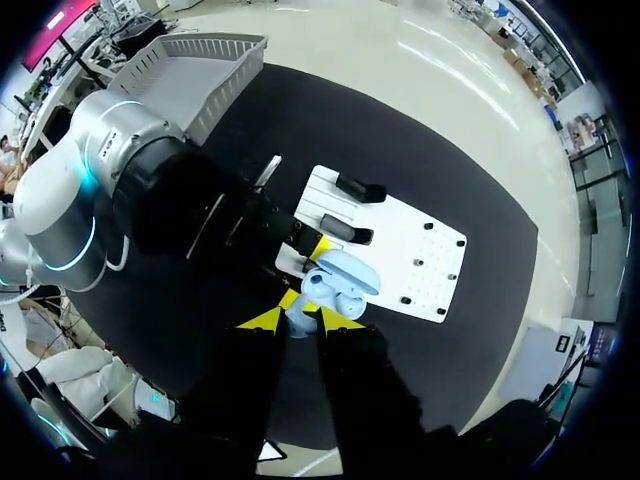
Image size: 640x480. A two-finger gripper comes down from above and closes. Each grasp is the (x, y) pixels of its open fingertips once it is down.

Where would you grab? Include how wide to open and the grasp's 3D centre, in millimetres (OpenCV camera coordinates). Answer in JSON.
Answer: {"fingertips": [[336, 246], [347, 217]], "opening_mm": 42, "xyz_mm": [45, -2, 279]}

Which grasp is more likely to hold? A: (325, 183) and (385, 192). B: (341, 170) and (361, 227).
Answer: A

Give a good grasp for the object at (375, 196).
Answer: [[353, 207], [360, 177]]

